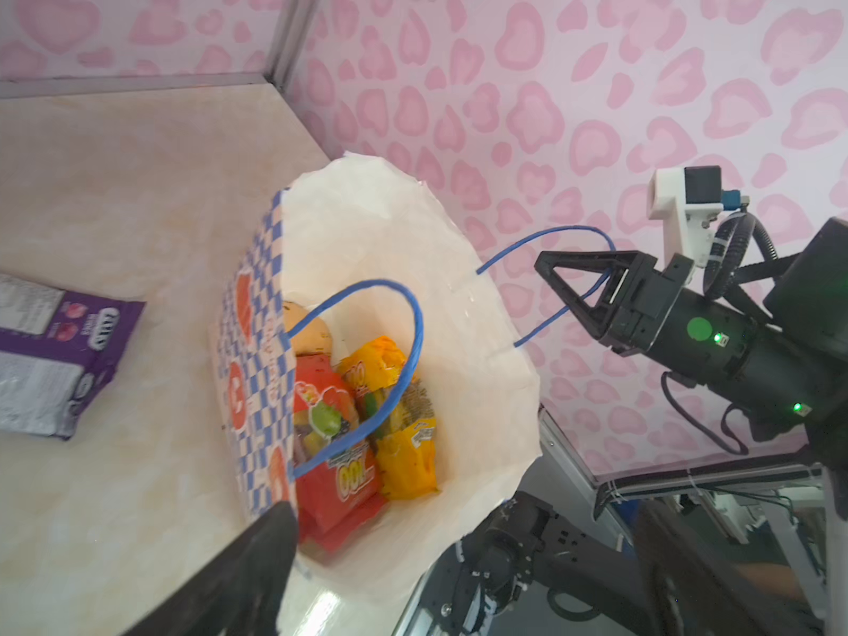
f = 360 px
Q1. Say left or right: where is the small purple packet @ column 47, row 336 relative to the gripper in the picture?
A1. left

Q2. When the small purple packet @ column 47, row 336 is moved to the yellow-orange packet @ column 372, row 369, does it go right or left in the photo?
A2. right

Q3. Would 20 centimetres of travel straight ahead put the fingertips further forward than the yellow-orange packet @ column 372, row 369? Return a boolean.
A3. False

